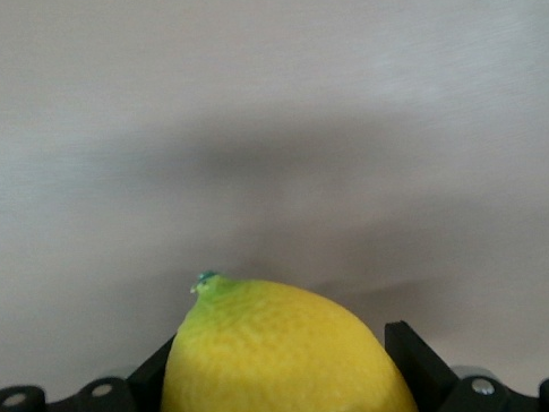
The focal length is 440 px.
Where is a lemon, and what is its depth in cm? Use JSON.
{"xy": [271, 359], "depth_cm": 10.9}
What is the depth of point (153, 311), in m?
0.208
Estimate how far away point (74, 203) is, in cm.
20.3
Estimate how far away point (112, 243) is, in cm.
20.4
